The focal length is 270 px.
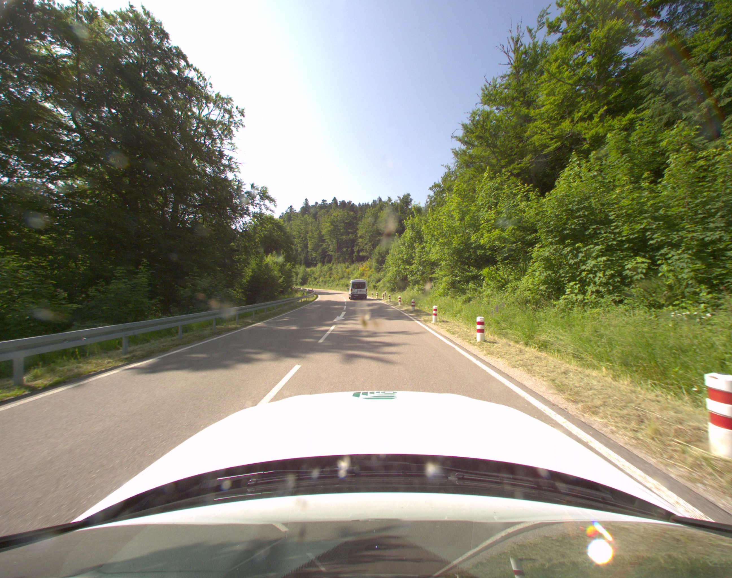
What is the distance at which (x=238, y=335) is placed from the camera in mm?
9456

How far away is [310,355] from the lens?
6.41 meters

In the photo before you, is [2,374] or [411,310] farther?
[411,310]

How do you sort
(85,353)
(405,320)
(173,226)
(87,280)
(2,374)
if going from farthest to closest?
1. (173,226)
2. (87,280)
3. (405,320)
4. (85,353)
5. (2,374)

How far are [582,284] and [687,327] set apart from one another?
4.29 meters

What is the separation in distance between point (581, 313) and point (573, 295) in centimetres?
75

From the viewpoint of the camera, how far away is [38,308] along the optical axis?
7.01 metres

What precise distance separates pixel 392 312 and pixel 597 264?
1047cm

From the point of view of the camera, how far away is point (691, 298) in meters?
6.13

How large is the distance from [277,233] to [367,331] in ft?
211

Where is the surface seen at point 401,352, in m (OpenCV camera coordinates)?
(0.71, 1.52, 6.49)

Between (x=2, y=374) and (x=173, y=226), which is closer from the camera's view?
(x=2, y=374)

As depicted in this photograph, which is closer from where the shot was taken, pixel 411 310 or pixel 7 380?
pixel 7 380

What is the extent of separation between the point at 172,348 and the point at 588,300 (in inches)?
478

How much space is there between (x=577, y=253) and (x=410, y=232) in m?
23.9

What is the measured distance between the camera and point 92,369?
5508 millimetres

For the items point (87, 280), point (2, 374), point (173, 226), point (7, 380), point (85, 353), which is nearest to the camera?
point (7, 380)

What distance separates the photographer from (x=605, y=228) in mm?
8544

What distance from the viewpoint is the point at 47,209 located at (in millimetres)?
15004

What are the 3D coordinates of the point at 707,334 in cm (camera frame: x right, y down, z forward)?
(536, 74, 436)

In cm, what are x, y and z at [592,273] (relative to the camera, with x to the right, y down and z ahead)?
(682, -43, 842)

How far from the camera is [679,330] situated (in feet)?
16.5

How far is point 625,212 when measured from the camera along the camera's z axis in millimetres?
8073
